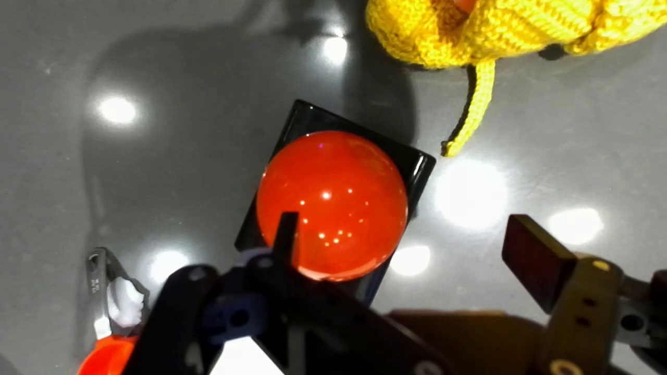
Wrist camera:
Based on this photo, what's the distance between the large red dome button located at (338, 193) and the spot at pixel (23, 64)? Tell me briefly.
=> roughly 0.323 m
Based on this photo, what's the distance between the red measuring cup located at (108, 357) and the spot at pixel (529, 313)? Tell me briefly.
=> roughly 0.339 m
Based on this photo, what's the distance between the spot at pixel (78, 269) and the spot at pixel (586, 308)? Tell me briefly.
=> roughly 0.388 m
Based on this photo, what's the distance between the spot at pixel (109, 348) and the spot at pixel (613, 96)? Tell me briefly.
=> roughly 0.436 m
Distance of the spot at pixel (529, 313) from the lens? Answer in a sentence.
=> The camera is 0.306 m from the spot at pixel (529, 313).
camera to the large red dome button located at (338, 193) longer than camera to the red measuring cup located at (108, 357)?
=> No
